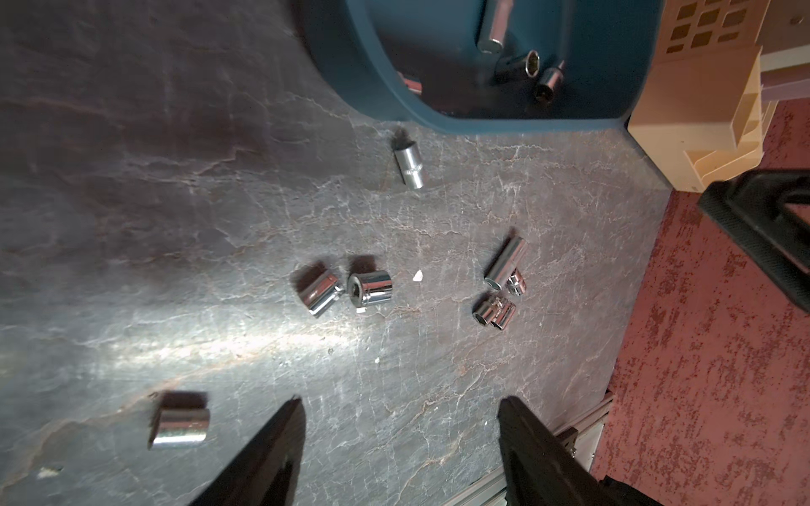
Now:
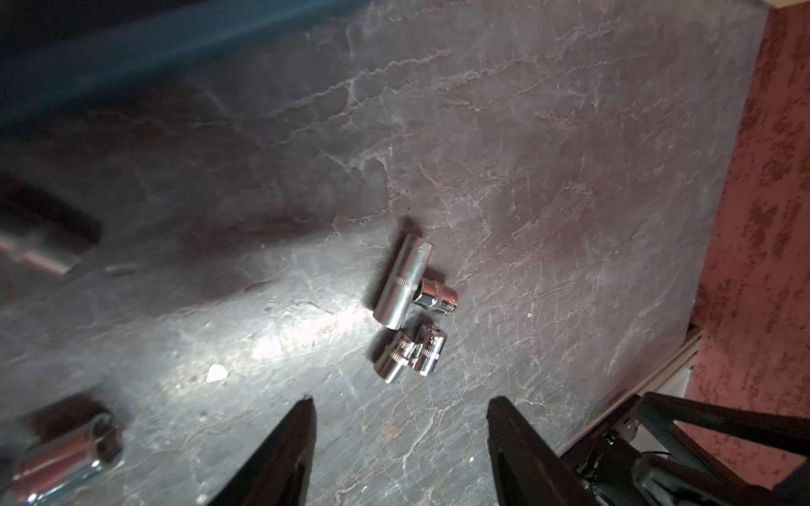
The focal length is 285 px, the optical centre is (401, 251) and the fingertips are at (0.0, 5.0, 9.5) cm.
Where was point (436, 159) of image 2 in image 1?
[533, 201]
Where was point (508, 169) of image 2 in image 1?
[556, 223]
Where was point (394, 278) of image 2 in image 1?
[505, 258]
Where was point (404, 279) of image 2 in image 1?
[513, 260]
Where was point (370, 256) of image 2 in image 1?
[493, 242]
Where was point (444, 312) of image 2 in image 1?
[515, 293]
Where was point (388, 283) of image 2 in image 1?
[498, 261]
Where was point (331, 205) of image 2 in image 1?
[491, 204]
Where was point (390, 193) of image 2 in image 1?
[511, 210]
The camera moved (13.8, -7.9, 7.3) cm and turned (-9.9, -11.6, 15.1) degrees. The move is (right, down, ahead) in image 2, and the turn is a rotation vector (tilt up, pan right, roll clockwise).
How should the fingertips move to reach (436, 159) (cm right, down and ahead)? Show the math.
Same point in image 1: (533, 201)
Lens distortion: small
With the camera's turn undone = (533, 201) rotated by (9.9, 11.6, -15.1) degrees = (593, 90)
Disparity in x = 593 - 436 = 157 px
Pixels from centre = 593 - 401 = 192 px
Depth = (focal length * move right - pixels from centre * move ahead) / disparity = (285 * 13.8 - 192 * 7.3) / 157 = (3933 - 1401.6) / 157 = 2531.4 / 157 = 16.1 cm
Right of the camera ≈ 2.0 cm
Down from the camera ≈ -4.9 cm
Offset = (right, down, depth) - fingertips = (2.0, -4.9, 16.1) - (0.0, 5.0, 9.5) = (2.0, -9.9, 6.6) cm
Would the fingertips close on that exact spot? no
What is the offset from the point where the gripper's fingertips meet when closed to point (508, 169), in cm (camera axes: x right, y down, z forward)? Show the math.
Same point in image 1: (556, 223)
Lens distortion: small
With the camera's turn undone = (556, 223) rotated by (9.9, 11.6, -15.1) degrees = (628, 107)
Disparity in x = 628 - 508 = 120 px
Pixels from centre = 628 - 401 = 227 px
Depth = (focal length * move right - pixels from centre * move ahead) / disparity = (285 * 13.8 - 227 * 7.3) / 120 = (3933 - 1657.1) / 120 = 2275.9 / 120 = 19.0 cm
Right of the camera ≈ 7.1 cm
Down from the camera ≈ -5.1 cm
Offset = (right, down, depth) - fingertips = (7.1, -5.1, 19.0) - (0.0, 5.0, 9.5) = (7.1, -10.1, 9.5) cm
Would the fingertips close on that exact spot? no
